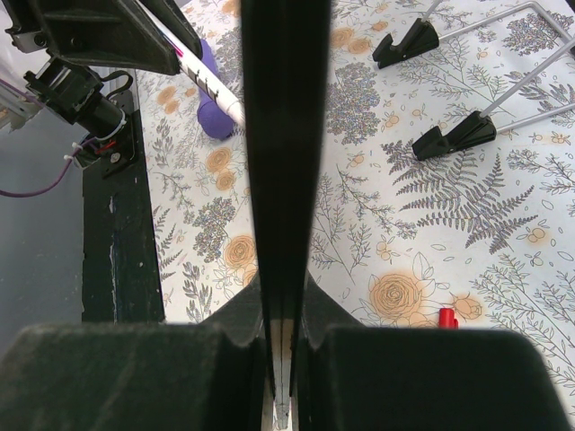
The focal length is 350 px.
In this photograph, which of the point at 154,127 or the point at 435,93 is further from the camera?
the point at 154,127

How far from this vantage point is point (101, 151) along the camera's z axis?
23.13 inches

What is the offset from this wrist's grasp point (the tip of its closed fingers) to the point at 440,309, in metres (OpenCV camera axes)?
(0.123, 0.052, 0.131)

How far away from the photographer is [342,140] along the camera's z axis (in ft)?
1.32

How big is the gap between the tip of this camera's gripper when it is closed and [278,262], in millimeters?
91

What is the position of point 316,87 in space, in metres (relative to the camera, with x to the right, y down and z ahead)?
(0.003, -0.015, 0.040)

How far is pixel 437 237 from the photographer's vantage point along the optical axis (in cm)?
31.1

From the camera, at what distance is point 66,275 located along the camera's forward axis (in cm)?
49.4

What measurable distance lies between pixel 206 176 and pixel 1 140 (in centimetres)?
66.1

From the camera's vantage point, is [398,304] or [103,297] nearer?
[398,304]

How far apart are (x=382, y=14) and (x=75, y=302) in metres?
0.56

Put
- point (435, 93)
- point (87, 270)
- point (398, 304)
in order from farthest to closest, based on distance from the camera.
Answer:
point (87, 270) > point (435, 93) > point (398, 304)

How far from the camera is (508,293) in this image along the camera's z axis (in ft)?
0.89

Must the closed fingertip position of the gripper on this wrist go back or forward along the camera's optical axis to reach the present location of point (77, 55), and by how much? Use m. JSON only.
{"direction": "forward", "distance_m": 0.050}

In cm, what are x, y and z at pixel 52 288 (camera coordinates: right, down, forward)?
(-33.3, 9.8, 49.4)

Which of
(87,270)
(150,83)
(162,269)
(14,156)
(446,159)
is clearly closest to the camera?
(446,159)

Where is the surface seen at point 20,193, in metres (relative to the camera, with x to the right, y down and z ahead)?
(-0.502, -0.049, 0.655)

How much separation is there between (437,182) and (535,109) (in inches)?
4.44

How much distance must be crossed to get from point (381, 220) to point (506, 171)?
0.12m

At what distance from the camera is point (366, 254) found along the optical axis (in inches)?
13.01

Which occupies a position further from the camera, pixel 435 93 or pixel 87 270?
pixel 87 270

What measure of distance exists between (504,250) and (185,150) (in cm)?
41.3

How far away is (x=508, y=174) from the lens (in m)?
0.31

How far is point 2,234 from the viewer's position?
617 mm

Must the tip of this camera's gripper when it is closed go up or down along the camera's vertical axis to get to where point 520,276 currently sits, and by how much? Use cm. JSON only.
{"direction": "down", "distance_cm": 2.5}

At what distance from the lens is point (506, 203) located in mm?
300

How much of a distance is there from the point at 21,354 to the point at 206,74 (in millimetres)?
170
